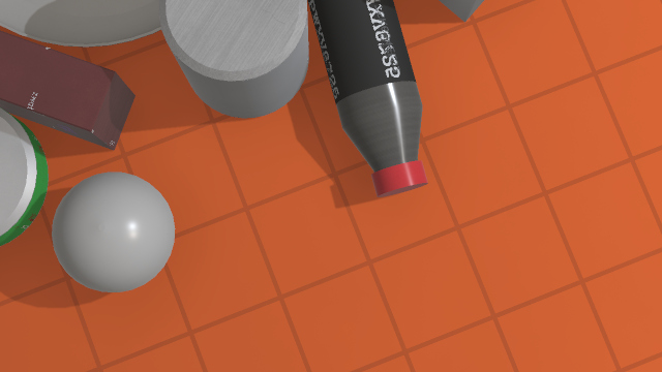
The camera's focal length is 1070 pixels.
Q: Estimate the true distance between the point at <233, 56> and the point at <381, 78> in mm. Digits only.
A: 99
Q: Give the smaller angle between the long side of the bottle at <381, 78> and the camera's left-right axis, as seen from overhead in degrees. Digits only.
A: 75
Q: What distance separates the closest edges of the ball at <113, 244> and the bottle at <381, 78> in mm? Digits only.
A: 107
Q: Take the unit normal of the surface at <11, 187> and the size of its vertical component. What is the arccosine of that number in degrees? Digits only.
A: 0
